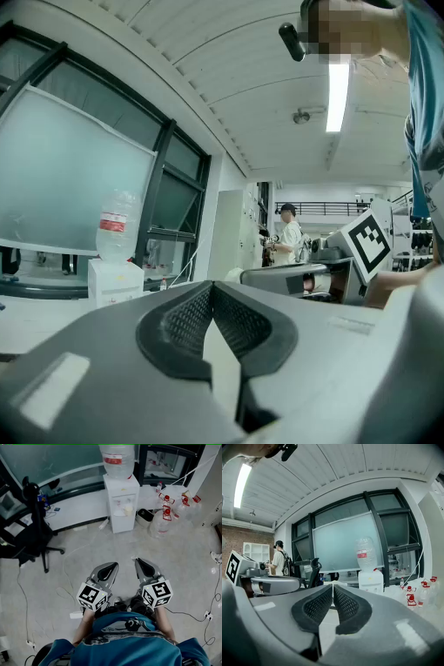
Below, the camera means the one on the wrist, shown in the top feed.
Q1. Tell me how far into the scene point (x=197, y=267) sits, measured from the camera.
A1. 1.89 m.

Q2. closer to camera: point (x=174, y=164) or point (x=234, y=151)?
A2. Point (x=174, y=164).

Q3. So how far is point (x=222, y=120) from point (x=234, y=151)?
A3. 0.67 m.

Q4. Camera-wise, point (x=222, y=120) or point (x=130, y=260), which is closer?
A4. Point (x=130, y=260).

